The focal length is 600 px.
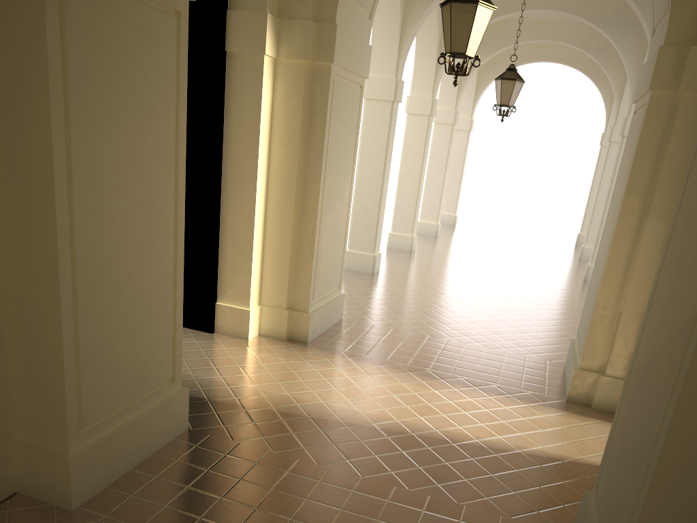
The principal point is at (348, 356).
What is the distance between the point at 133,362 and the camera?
471 cm

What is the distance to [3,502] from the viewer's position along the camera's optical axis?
14.2 feet

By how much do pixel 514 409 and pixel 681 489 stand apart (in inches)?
160

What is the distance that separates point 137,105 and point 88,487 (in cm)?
277

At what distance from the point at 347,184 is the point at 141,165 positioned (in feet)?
15.7

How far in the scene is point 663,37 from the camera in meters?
6.20

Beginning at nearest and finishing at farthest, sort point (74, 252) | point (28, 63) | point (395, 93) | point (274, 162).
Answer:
1. point (28, 63)
2. point (74, 252)
3. point (274, 162)
4. point (395, 93)

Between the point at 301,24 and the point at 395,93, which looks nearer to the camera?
the point at 301,24

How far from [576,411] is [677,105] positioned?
348 cm

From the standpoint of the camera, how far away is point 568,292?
1383 cm

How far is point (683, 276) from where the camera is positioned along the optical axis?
3221 millimetres

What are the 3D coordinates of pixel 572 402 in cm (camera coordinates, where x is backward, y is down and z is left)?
(-739, 57, -277)

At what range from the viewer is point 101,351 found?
433cm

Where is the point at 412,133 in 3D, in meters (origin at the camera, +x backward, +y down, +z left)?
(-15.80, -5.90, -1.69)

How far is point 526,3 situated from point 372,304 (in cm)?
902

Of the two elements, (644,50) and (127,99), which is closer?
(127,99)

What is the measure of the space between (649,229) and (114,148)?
5518mm

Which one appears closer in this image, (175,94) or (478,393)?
(175,94)

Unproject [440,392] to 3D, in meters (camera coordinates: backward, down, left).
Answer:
(-7.22, 0.44, -1.12)

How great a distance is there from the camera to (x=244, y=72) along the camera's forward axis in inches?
283

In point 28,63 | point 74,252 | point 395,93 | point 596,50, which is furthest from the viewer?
point 596,50

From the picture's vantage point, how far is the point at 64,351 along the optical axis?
13.0ft

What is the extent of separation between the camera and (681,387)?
9.20ft
